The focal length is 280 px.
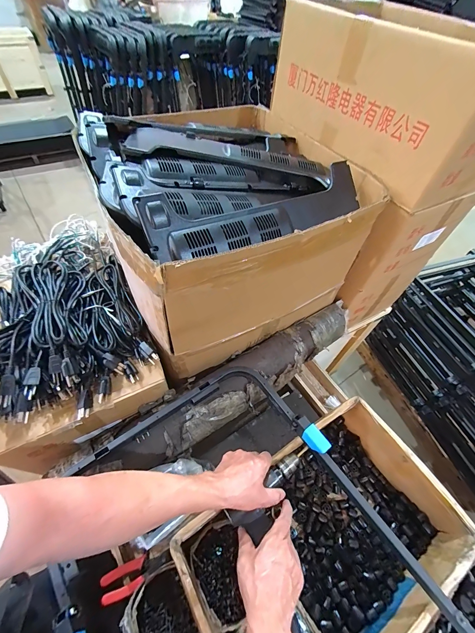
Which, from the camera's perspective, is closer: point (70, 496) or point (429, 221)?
point (70, 496)

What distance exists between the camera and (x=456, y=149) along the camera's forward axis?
1.628ft

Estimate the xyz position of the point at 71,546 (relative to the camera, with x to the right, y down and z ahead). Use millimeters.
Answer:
(-204, 282, 338)

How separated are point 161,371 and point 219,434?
0.349 metres

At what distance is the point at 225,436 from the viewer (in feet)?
2.746

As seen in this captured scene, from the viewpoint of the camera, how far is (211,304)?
0.522 m

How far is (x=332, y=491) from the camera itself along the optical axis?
0.703 m

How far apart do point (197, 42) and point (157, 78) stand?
362 millimetres

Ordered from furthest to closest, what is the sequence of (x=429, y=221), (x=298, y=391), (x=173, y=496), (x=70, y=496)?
(x=298, y=391), (x=429, y=221), (x=173, y=496), (x=70, y=496)

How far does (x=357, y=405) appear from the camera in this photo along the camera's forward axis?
688mm

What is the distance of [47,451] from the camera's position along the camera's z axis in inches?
22.33

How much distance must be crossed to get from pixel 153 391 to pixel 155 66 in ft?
8.042

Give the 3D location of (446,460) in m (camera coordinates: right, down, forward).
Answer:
(1.023, 0.708, 1.350)

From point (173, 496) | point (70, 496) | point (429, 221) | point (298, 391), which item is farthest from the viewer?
point (298, 391)

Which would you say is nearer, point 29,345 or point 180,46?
point 29,345

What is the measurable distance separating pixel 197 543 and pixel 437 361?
1225 mm

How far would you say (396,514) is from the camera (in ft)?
2.159

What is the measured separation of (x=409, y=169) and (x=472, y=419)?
1.154 meters

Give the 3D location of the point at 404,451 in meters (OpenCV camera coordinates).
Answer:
(0.381, 0.308, 0.628)

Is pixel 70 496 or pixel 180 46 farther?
pixel 180 46

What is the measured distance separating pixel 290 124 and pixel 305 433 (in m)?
0.806

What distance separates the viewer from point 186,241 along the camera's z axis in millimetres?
472

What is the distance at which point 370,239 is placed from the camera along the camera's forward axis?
67.4 cm
